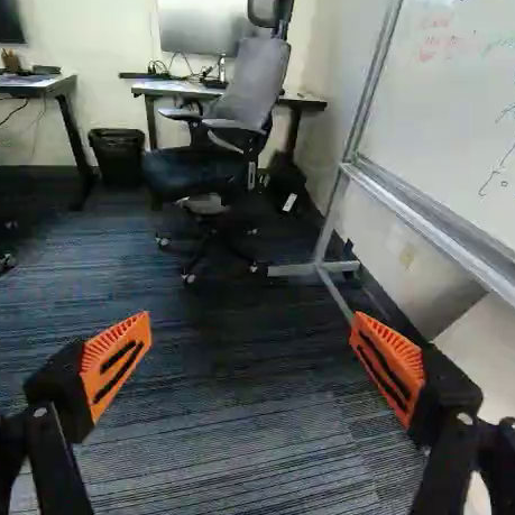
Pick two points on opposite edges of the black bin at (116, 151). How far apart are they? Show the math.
True size ≈ 44.8 cm
Endpoints: (116, 129), (116, 187)
Size in the image = 187 − 129 = 58 px
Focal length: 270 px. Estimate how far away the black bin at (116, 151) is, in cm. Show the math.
Distance = focal length × true size / size in the image = 270 × 44.8 / 58 = 208.6 cm
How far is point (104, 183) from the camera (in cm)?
219.2
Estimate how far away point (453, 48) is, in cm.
64.0
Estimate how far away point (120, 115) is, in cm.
207.5
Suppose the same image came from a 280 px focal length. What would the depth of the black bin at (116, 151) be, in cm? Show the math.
Distance = focal length × true size / size in the image = 280 × 44.8 / 58 = 216.3 cm
